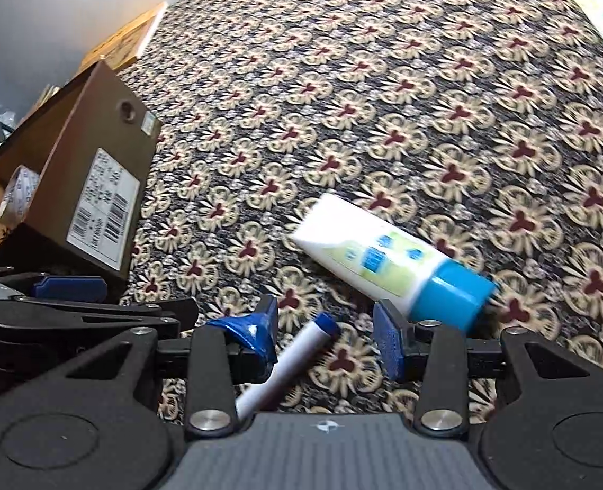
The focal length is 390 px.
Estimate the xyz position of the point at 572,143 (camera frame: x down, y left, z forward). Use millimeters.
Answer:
(-60, -169, 198)

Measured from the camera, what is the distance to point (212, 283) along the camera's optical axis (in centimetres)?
28.5

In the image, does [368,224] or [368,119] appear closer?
[368,224]

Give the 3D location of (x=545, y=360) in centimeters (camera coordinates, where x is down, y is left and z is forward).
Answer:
(2.7, -5.3, 7.3)

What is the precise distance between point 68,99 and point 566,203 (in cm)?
48.2

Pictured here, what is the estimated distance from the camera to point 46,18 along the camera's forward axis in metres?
0.622

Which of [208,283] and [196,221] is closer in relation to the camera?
[208,283]

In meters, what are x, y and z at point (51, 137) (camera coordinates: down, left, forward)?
(-0.128, 0.323, 0.418)

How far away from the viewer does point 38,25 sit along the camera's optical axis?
2.081ft

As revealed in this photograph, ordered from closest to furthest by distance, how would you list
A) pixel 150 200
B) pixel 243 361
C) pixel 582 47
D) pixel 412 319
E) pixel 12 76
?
pixel 243 361, pixel 412 319, pixel 582 47, pixel 150 200, pixel 12 76

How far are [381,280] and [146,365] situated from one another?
0.146 meters

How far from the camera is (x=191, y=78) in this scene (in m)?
0.440

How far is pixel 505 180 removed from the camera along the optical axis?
0.213 m

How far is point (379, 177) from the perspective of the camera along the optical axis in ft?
0.845

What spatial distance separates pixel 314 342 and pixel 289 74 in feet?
0.831

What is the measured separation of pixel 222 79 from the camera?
0.401 metres

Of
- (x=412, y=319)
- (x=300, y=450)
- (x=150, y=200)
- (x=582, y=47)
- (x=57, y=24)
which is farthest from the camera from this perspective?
(x=57, y=24)

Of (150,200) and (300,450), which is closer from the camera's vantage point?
(300,450)

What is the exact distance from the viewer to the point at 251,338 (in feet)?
0.345

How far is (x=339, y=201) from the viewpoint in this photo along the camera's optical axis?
24.6cm

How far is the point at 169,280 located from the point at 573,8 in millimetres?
419

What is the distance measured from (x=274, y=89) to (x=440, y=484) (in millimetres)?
358

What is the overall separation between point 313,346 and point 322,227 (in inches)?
2.83
